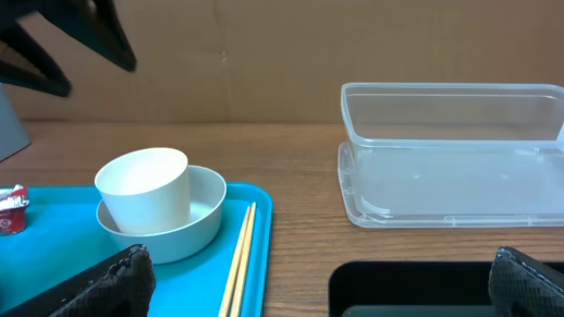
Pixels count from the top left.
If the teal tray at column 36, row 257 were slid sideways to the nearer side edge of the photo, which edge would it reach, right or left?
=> left
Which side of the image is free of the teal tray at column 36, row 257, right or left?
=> right
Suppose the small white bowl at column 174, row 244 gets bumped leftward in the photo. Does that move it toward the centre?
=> no
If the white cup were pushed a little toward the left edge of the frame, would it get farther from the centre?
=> yes
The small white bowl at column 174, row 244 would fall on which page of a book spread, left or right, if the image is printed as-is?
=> left
